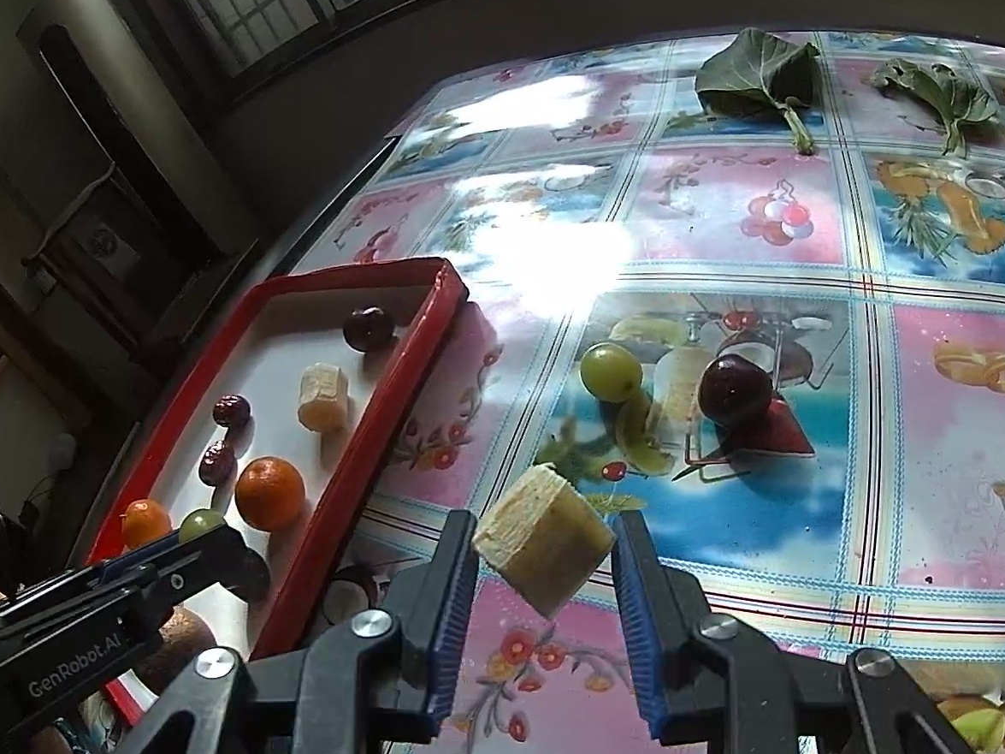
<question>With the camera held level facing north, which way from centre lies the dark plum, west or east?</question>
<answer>east</answer>
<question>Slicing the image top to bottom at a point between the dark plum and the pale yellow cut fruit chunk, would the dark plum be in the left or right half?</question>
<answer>right</answer>
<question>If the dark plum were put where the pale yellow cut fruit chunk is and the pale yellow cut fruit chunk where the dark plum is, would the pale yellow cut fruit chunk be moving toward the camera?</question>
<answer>no</answer>
